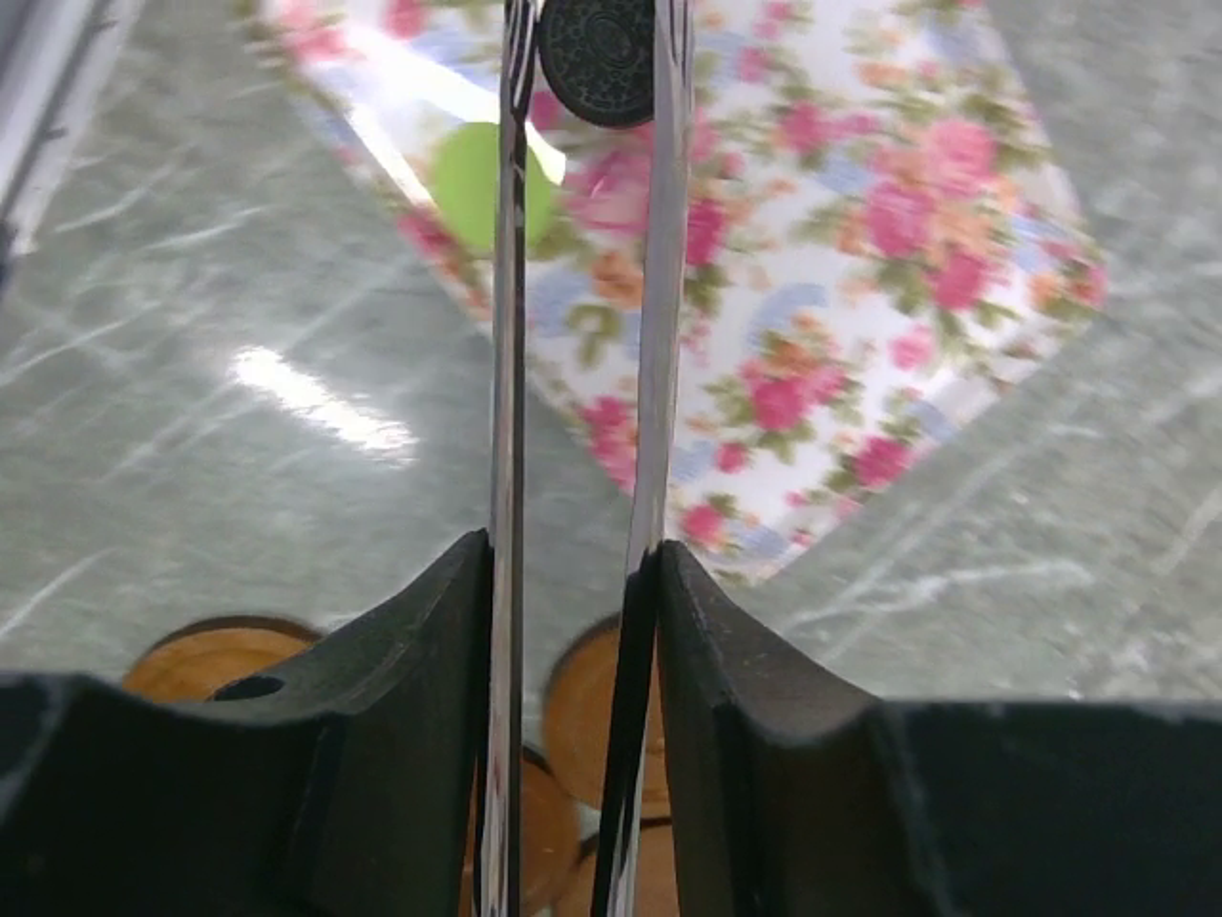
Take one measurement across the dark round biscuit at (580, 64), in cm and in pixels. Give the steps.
Real size ≈ 2.3 cm
Opposite edges: (541, 64), (652, 64)
Size in the image = 652 − 541 = 111 px
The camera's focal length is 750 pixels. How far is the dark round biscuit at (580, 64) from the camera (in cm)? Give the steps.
Depth = focal length × real size / size in the image = 750 × 2.3 / 111 = 15.5 cm
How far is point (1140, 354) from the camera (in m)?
0.343
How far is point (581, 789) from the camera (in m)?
0.348
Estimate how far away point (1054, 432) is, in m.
0.347
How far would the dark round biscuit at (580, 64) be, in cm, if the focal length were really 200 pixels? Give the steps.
Depth = focal length × real size / size in the image = 200 × 2.3 / 111 = 4.1 cm
